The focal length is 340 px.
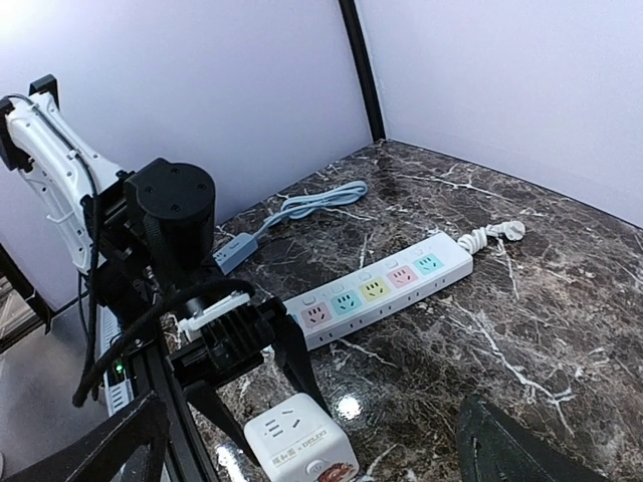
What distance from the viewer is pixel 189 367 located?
0.746ft

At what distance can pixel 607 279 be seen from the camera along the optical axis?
0.359 metres

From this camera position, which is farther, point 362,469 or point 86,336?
point 86,336

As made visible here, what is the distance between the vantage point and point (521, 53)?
475 mm

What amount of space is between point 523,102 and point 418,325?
1.533ft

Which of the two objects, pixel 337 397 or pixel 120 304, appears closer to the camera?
pixel 337 397

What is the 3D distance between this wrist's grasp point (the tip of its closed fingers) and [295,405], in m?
0.145

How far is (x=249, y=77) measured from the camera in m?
0.726

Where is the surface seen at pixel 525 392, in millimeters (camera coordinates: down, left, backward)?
(162, -230, -297)

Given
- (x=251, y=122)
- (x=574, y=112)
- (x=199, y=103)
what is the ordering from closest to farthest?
(x=574, y=112)
(x=199, y=103)
(x=251, y=122)

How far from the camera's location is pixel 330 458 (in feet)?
0.623

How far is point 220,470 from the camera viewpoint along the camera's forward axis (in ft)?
1.051

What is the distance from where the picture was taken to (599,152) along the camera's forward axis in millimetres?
437

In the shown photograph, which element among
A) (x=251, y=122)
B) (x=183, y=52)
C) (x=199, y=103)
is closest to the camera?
(x=183, y=52)

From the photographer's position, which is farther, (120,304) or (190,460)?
(120,304)

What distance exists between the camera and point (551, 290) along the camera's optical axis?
38.4cm

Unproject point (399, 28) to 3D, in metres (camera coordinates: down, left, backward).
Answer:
(-0.501, -0.205, -0.686)

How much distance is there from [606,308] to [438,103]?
1.884 ft

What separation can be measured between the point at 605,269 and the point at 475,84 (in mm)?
441

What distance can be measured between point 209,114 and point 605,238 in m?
0.811

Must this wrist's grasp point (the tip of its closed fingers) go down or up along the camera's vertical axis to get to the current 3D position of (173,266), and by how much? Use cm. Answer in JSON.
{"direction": "up", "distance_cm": 3.3}

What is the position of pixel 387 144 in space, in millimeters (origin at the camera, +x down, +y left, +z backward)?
(-262, -202, -885)

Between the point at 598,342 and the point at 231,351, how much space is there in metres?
0.411

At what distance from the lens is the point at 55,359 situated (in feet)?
1.747

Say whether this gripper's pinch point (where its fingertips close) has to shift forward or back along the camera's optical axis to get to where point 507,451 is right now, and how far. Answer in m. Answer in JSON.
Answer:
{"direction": "back", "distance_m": 0.031}

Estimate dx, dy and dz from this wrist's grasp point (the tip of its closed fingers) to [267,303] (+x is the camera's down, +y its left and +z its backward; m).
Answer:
(-0.005, 0.034, -0.166)

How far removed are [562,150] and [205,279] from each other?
630 mm
